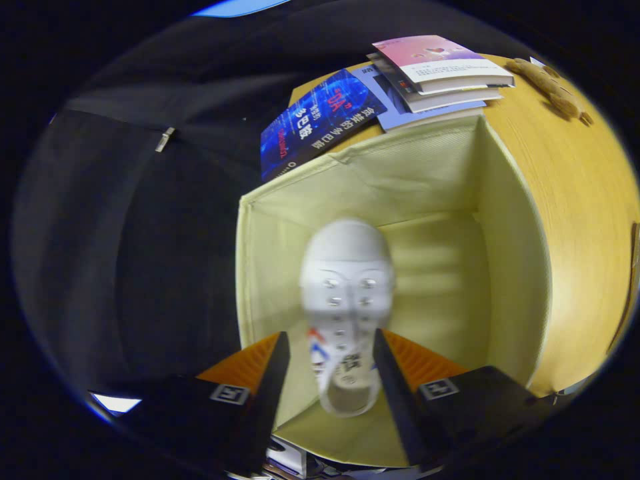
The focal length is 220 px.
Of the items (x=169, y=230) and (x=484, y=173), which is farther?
(x=169, y=230)

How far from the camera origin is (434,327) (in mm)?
223

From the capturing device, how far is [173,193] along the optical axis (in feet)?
1.976

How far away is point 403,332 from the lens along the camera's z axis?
24.5 centimetres

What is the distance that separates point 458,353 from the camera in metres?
0.195

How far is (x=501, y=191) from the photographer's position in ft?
0.335

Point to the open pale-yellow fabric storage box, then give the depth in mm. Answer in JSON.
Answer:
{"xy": [419, 180], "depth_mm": 162}

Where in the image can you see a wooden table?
(572, 200)

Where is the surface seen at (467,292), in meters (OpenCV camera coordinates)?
(0.169, 0.068, 0.205)

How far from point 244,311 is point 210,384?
0.094m

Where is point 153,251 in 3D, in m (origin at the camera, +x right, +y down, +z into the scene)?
(-0.521, 0.032, 0.538)

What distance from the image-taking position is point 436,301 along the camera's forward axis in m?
0.227

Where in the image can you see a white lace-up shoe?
[347, 267]

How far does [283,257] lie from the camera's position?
0.687ft

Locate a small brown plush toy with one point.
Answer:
(549,86)

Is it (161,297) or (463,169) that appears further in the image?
(161,297)

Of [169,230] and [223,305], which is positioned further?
[223,305]

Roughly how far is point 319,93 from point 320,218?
0.313m

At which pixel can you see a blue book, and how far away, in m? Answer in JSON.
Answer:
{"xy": [319, 120], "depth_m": 0.315}

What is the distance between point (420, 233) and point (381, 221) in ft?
0.170

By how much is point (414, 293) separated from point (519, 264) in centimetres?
16.2

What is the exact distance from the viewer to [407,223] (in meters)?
0.259
